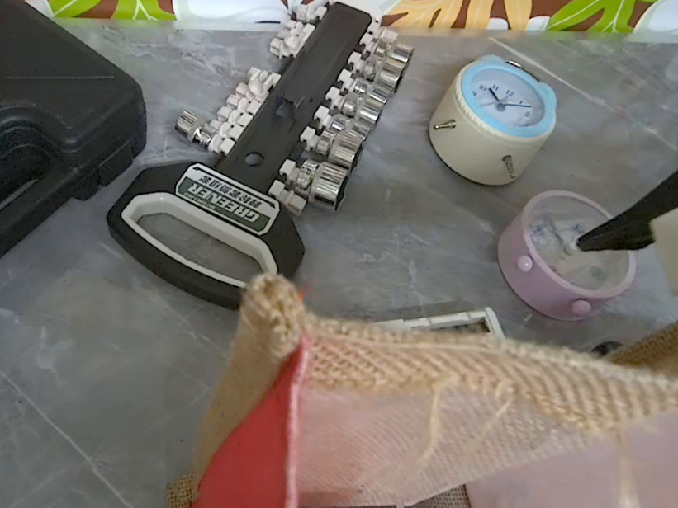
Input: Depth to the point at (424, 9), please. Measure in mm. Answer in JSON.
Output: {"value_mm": 566}
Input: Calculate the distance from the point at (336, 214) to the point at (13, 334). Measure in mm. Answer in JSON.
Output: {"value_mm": 230}
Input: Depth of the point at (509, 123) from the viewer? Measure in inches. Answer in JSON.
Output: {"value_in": 17.2}
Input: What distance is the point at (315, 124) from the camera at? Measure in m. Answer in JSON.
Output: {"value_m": 0.438}
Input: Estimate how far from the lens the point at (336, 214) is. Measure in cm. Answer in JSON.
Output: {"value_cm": 41.7}
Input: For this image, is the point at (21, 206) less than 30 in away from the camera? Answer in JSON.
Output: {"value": true}
